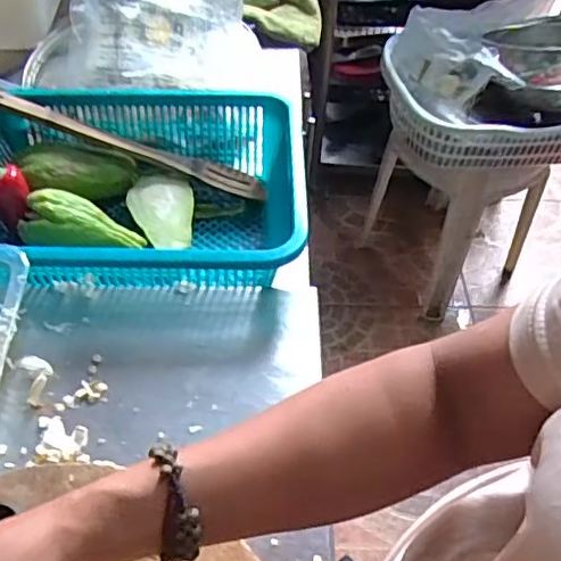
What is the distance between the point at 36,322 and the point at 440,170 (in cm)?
95.7

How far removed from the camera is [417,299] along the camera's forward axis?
1.64 meters

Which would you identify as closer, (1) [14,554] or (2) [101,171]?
(1) [14,554]

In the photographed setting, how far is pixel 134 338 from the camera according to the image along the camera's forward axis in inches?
20.51

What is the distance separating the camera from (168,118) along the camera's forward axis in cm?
64.7

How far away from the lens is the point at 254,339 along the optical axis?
20.71 inches

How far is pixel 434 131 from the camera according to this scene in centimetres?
120.4

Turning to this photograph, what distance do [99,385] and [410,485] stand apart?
0.25m

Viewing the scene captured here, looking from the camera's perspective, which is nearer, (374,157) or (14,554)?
(14,554)

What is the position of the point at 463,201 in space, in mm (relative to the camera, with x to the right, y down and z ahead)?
(379, -163, 1372)

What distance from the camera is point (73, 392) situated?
19.13 inches

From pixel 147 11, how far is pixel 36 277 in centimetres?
33.4

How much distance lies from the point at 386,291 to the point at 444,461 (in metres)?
1.31

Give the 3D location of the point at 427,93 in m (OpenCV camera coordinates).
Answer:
(0.265, -0.338, 1.195)

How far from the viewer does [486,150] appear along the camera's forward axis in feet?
4.08

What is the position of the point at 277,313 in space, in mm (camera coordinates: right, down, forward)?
(-3, 28, 542)

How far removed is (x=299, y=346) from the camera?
20.41 inches

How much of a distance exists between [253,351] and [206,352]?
1.47 inches

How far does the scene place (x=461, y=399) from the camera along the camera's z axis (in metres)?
0.32

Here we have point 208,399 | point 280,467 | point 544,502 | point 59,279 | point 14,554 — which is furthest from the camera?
point 59,279

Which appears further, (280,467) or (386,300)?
(386,300)

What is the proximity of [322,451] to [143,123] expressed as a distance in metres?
0.44

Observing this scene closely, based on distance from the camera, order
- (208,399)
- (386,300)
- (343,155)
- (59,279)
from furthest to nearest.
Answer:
(343,155) > (386,300) > (59,279) > (208,399)
